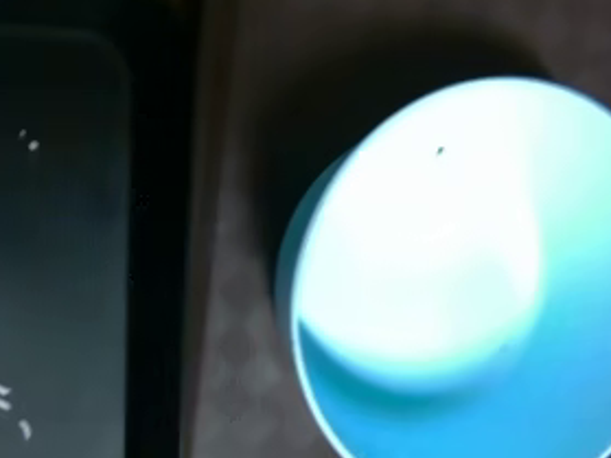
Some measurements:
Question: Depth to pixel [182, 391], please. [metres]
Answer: Pixel [182, 391] sits about 0.190m away.

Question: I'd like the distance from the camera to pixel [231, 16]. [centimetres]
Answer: That's 22.1cm.

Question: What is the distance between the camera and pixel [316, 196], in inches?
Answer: It's roughly 8.2in from the lens.

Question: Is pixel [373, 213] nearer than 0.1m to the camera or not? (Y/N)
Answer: N.

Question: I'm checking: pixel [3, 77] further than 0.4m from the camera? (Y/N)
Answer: N.

